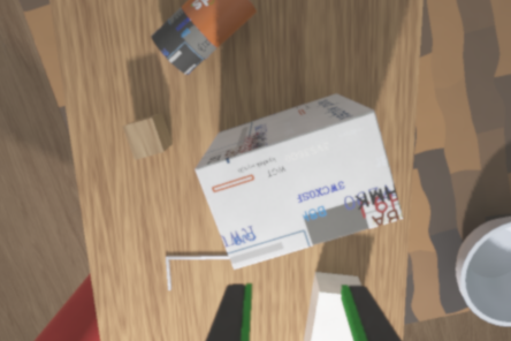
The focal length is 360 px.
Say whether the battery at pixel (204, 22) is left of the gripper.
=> yes
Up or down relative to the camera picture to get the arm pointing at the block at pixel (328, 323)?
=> down
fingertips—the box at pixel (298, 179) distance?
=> 72 millimetres
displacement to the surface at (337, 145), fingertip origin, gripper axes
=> right: 25 millimetres, up: 24 millimetres, forward: 72 millimetres
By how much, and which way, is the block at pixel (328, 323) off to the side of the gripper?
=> right: 38 millimetres
